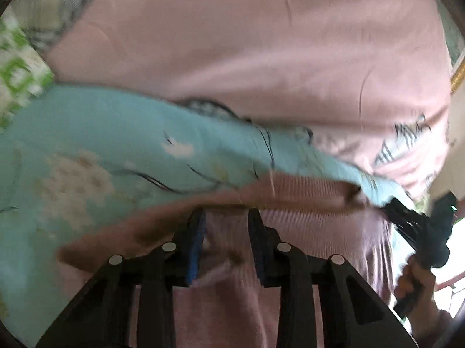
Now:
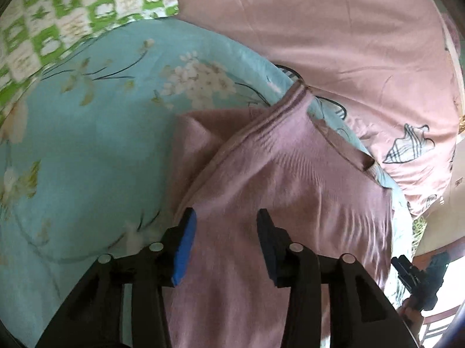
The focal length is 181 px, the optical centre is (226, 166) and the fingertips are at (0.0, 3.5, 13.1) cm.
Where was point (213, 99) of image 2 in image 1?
[89, 213]
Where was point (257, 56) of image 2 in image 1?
[148, 103]
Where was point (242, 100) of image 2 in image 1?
[123, 199]
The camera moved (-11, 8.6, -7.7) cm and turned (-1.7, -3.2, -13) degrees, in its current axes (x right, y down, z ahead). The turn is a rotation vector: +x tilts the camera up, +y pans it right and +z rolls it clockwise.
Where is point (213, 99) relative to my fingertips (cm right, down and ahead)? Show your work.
Same point in image 1: (89, 213)
Lens distortion: too large to triangulate
Depth by eye ≈ 19.1 cm
Right of the camera ≈ -1.4 cm
Down from the camera ≈ -7.4 cm
From the fingertips = (right, down, depth) - fingertips = (-1.4, -7.4, 19.1) - (0.0, 3.5, 13.1) = (-1.4, -10.9, 6.0) cm
Would the fingertips close on that exact spot? no
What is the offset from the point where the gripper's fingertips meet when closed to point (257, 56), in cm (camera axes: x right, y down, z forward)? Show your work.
Same point in image 1: (148, 103)
Lens distortion: too large to triangulate
Depth by eye ≈ 23.6 cm
Right of the camera ≈ 4.7 cm
Down from the camera ≈ -16.7 cm
From the fingertips = (right, down, depth) - fingertips = (4.7, -16.7, 23.6) - (0.0, 3.5, 13.1) = (4.7, -20.2, 10.5) cm
Would the fingertips close on that exact spot? no
